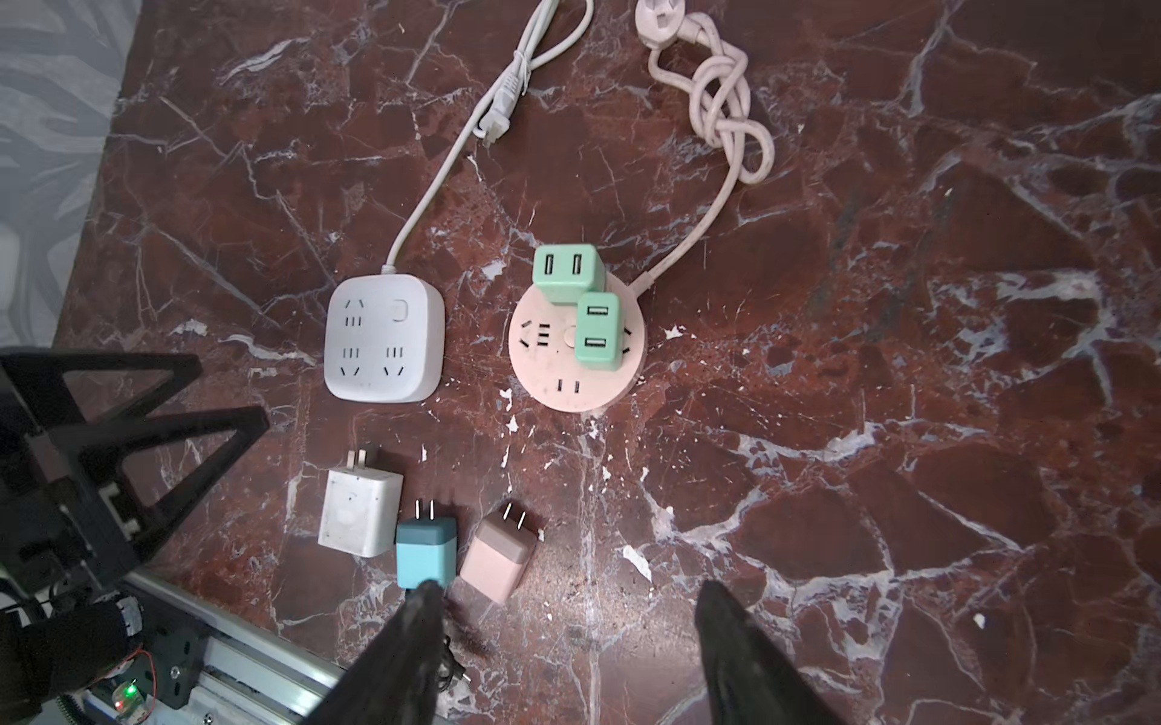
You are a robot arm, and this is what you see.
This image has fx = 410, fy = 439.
[request] Suppose the green plug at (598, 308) got nudged directly toward the white square power strip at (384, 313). Would it move to the left or right in the image?
[reply] left
[request] Reading the scene left to right like a line of text, which comes first, the white square power strip or the green plug?
[reply] the white square power strip
